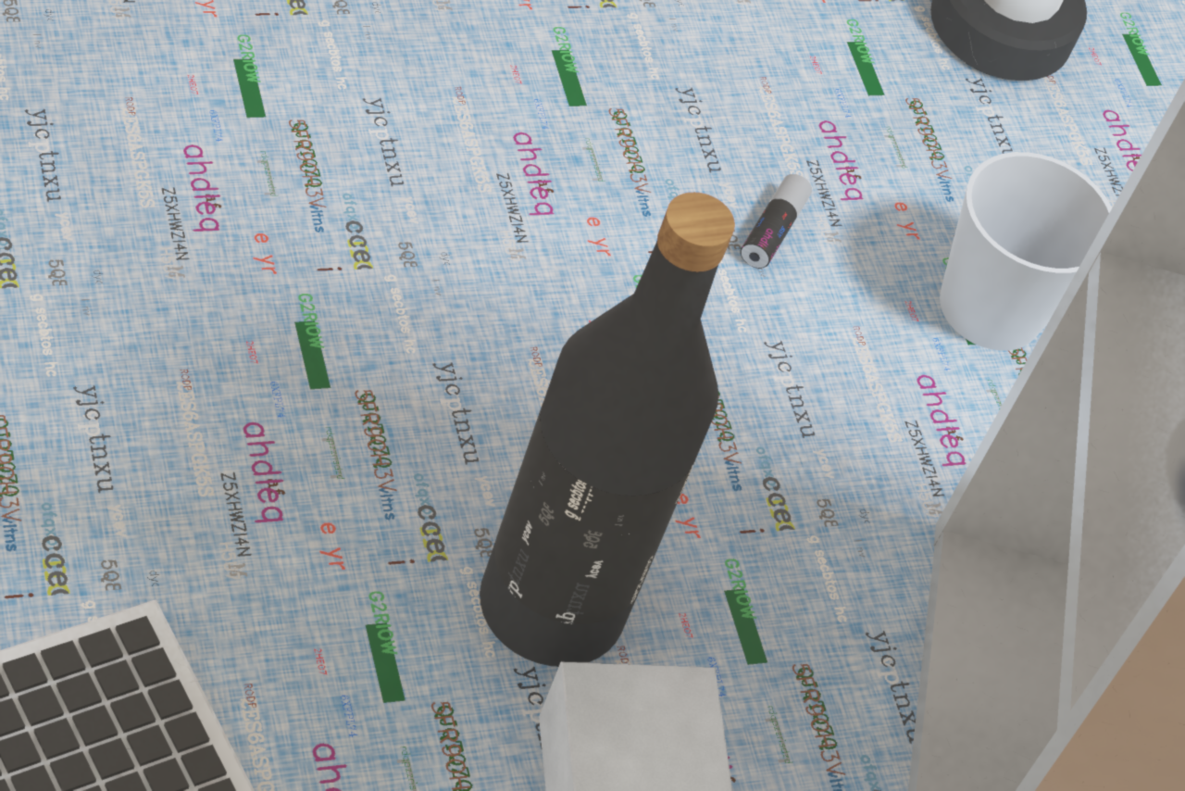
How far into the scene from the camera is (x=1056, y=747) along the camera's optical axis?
114.1 cm

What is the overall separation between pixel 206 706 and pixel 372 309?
275 millimetres

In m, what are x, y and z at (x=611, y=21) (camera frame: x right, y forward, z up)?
(0.011, 1.680, 0.225)

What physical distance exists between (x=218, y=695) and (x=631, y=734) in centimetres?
20.0

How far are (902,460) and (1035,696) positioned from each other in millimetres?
162

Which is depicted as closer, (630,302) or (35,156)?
(630,302)

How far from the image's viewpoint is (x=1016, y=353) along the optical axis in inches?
62.58

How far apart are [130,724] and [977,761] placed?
0.419 meters

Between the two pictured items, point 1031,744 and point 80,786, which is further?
point 1031,744

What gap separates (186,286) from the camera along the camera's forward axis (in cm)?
148.6

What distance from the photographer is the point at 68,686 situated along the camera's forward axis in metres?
1.305

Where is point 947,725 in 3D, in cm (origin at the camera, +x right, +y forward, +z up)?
(17.9, 140.4, -16.6)

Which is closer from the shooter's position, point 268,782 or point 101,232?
point 268,782

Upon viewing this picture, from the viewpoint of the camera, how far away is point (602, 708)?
1.321 m

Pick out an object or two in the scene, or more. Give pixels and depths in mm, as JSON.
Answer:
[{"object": "cup", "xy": [1029, 227], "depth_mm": 1596}, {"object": "bottle", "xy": [610, 453], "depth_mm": 1254}]

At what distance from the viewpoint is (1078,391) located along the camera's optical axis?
1.378 meters

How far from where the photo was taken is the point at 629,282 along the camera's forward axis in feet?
5.107

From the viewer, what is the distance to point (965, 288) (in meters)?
1.560
